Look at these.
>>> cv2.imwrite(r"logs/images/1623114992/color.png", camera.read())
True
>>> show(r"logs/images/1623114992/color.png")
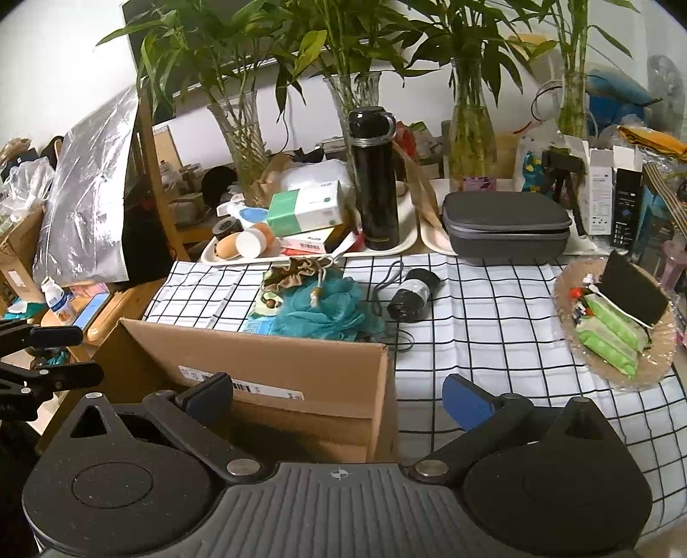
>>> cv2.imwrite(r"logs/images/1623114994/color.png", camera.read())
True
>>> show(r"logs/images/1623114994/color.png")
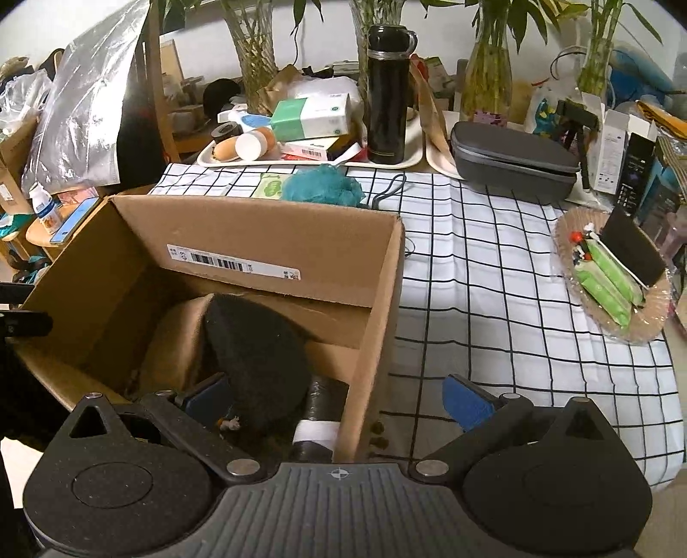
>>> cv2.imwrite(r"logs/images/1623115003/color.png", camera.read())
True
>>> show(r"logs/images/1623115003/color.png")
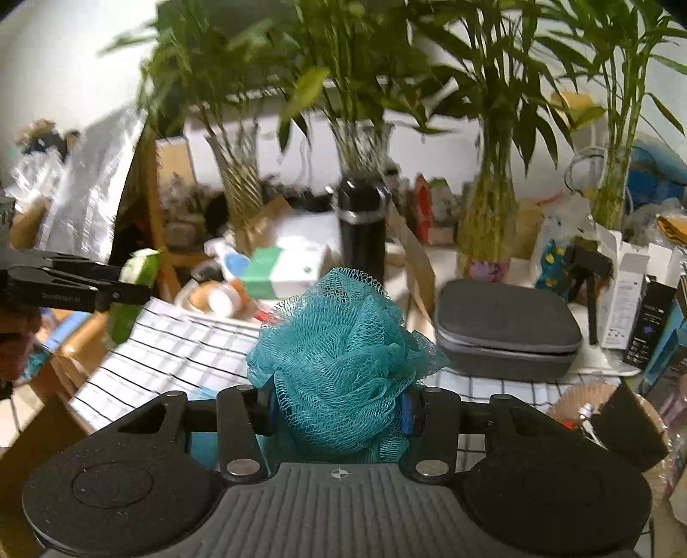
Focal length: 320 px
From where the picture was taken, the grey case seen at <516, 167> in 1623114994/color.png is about 388 millimetres away.
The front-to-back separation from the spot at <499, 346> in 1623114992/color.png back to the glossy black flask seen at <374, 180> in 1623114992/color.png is 111 millimetres.
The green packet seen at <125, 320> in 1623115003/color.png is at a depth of 245 millimetres.
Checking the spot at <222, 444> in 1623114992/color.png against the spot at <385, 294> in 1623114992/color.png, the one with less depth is the spot at <222, 444> in 1623114992/color.png.
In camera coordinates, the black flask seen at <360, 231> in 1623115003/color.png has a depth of 399 millimetres.
